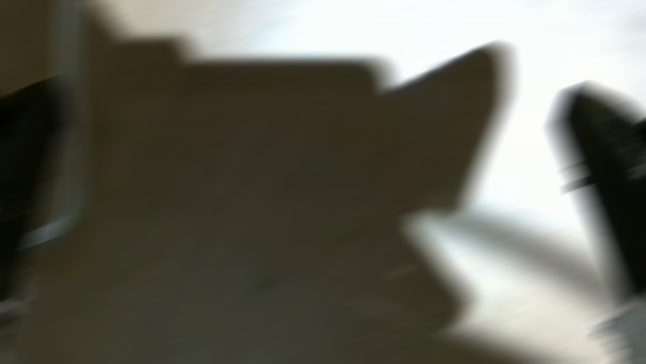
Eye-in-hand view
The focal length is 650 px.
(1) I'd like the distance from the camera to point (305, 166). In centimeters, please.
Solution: Estimated at 16.2cm.
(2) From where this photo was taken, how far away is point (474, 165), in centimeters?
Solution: Depth: 16.8cm.
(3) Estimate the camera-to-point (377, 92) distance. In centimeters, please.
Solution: It's about 15.9cm away.
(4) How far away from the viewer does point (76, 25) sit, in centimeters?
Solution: 14.3cm.
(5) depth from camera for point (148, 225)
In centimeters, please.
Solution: The camera is 16.2cm from point (148, 225).
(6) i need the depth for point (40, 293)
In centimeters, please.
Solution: The depth is 16.3cm.
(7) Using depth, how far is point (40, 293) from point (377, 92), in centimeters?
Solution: It's about 10.0cm.
